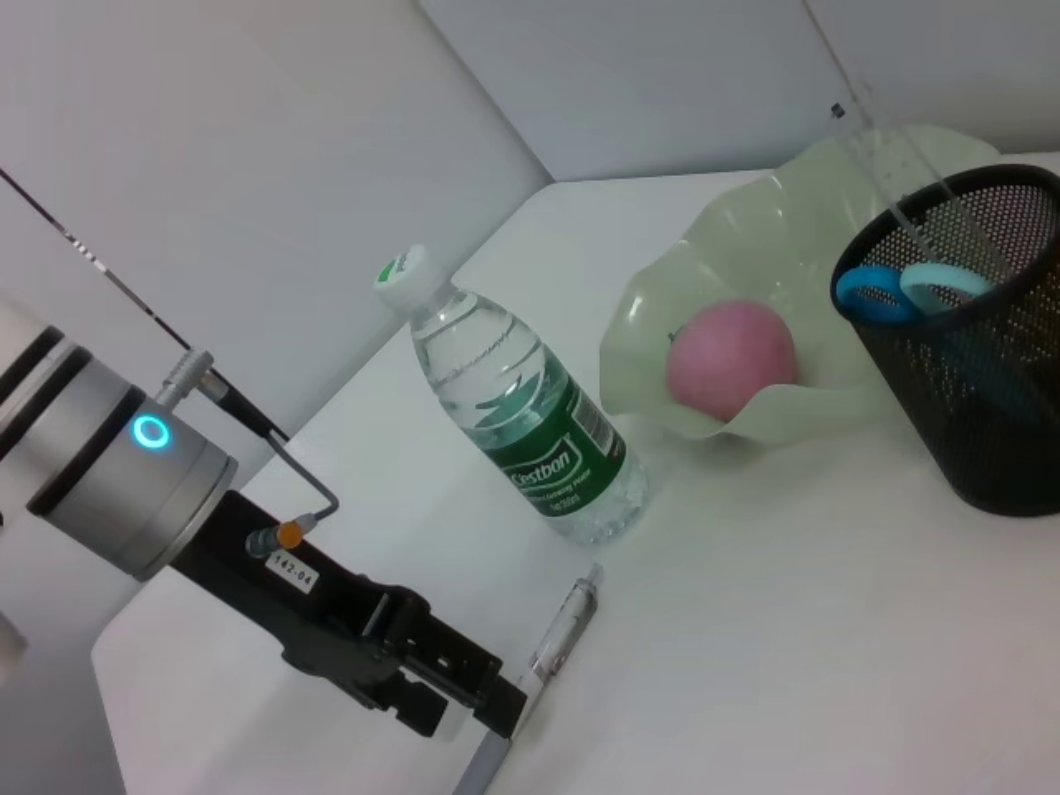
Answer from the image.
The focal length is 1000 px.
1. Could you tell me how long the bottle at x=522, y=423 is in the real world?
7.1 inches
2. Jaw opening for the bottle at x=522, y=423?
2.3 inches
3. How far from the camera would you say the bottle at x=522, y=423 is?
18.9 inches
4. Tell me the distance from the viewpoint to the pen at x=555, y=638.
18.8 inches
